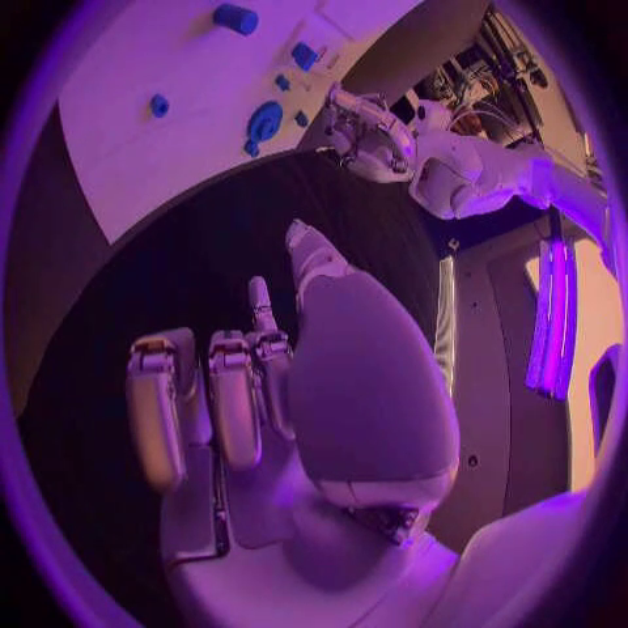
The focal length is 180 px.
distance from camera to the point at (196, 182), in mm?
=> About 206 millimeters
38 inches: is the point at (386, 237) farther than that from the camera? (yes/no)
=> Yes
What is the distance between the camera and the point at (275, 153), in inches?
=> About 12.3 inches
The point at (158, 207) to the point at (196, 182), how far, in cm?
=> About 6.4 centimeters
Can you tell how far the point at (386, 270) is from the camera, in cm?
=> About 117.7 centimeters
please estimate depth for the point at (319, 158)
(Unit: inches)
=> About 36.4 inches
